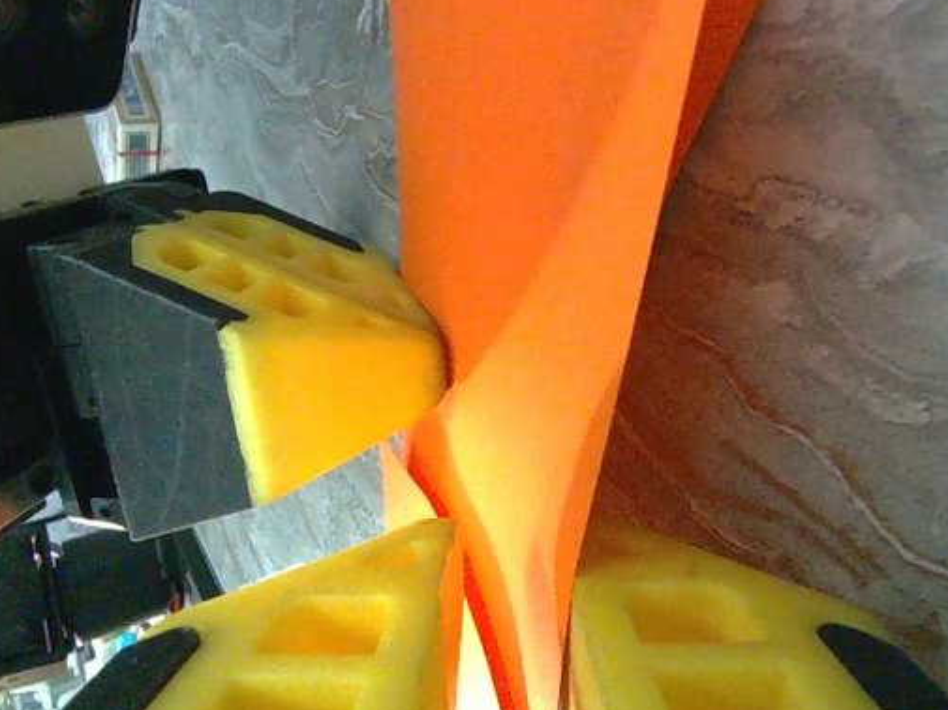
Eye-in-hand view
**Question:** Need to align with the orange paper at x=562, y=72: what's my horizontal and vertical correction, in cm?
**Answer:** 0.7 to the right, 5.5 up

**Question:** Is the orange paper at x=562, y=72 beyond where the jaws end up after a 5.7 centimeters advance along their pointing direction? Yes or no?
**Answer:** no

